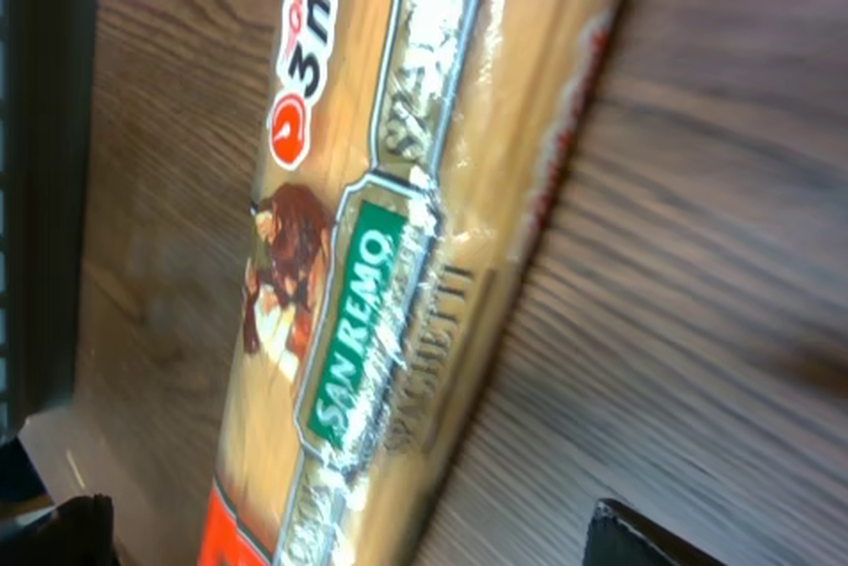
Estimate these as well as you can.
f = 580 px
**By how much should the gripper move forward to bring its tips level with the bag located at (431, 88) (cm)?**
5.8

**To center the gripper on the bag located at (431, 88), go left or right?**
right

